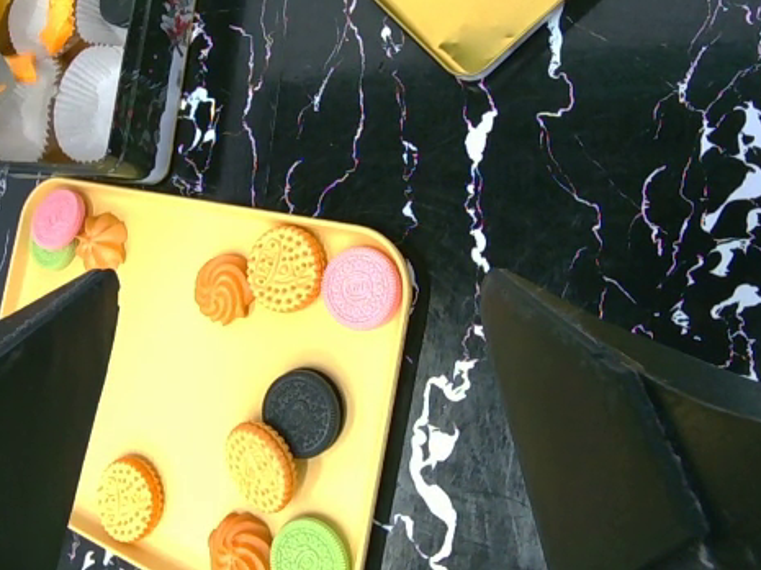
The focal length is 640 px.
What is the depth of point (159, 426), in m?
0.397
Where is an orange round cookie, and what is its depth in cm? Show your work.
Pixel: (128, 487)
Edge pixels: (130, 456), (130, 541)
Apparent size = 541 - 456 = 85 px
True size ~ 4.9 cm
Distance from the camera = focal length * true size / apparent size = 640 * 4.9 / 85 = 36.9 cm
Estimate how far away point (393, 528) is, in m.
0.322
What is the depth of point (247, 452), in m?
0.343
